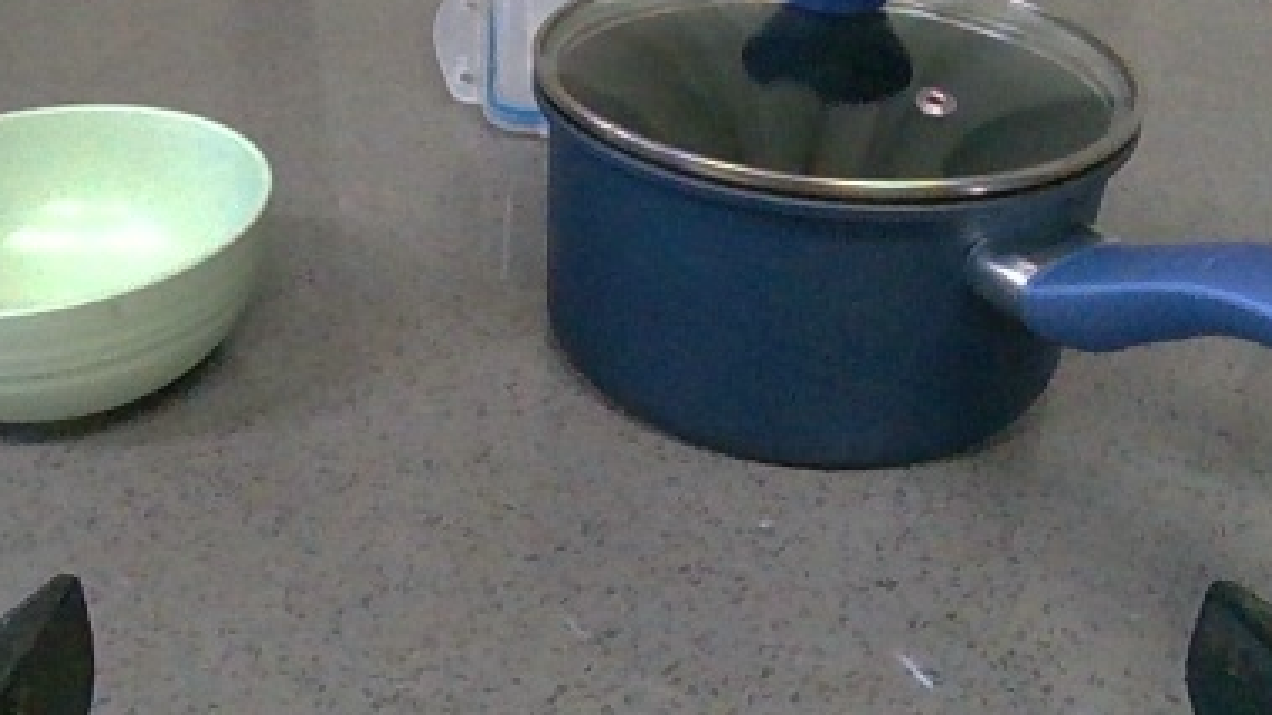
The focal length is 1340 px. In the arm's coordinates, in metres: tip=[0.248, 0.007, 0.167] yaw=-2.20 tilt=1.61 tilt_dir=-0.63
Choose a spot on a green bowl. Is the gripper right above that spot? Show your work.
Green bowl: at (38, 263)
Going straight down, the gripper lands: below the picture
Gap right in the picture ~ -0.166 m
Gap up in the picture ~ 0.322 m
Picture right, in the arm's axes = (cos(yaw), sin(yaw)) = (cos(-2.20), sin(-2.20)) = (-0.589, -0.808)
Picture up, in the arm's axes = (-sin(yaw), cos(yaw)) = (0.808, -0.589)
Move = gap right * picture right + gap up * picture up = -0.166 * (-0.589, -0.808) + 0.322 * (0.808, -0.589) = (0.358, -0.056) m
New position = tip + move = (0.248, 0.007) + (0.358, -0.056) = (0.606, -0.049) m
Length of the move = sqrt(0.358**2 + (-0.056)**2) = 0.362 m
Lined up (within 0.02 m)? 0.362 >= 0.02, so no
